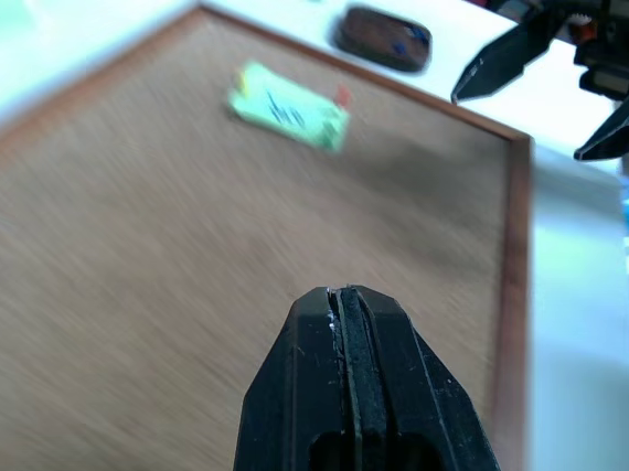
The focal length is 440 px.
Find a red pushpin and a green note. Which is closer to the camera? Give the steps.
Red pushpin: at (343, 96), depth ≈ 33.6 cm
Green note: at (265, 98), depth ≈ 30.4 cm
Compare the depths: 30.4 < 33.6
Closer: green note
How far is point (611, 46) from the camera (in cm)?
22.6
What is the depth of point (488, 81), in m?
0.238
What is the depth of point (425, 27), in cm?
44.3
